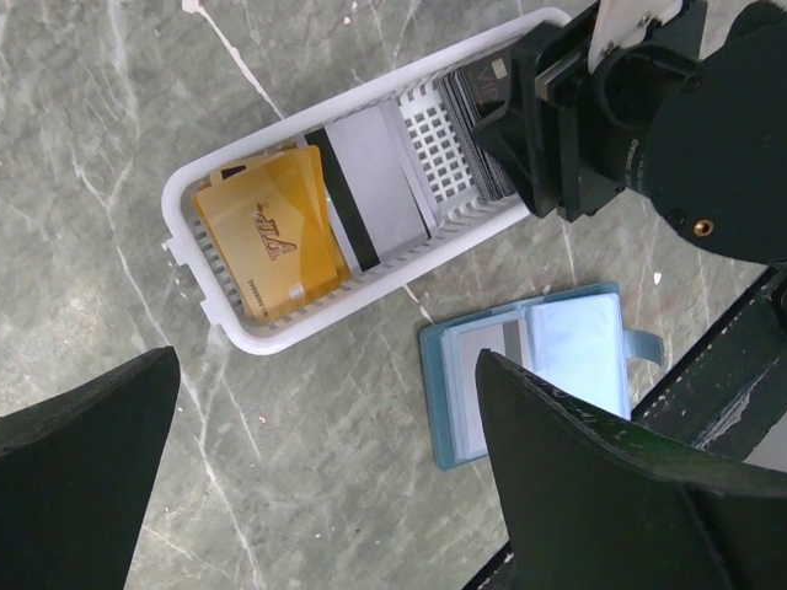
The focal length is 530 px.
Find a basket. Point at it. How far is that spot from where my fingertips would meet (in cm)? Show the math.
Where the fingertips would meet: at (324, 360), depth ≈ 14.9 cm
Basket: at (472, 218), depth ≈ 34.2 cm
Ahead = object depth - fingertip depth = 34.2 - 14.9 = 19.3 cm
Right of the fingertips ≈ 8.7 cm
Down from the fingertips ≈ -6.9 cm
Total distance = sqrt(ahead^2 + right^2 + down^2) = sqrt(19.3^2 + 8.7^2 + (-6.9)^2) = 22.3 cm
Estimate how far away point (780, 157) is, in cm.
12.2
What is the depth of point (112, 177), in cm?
28.9
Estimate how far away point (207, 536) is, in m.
0.326
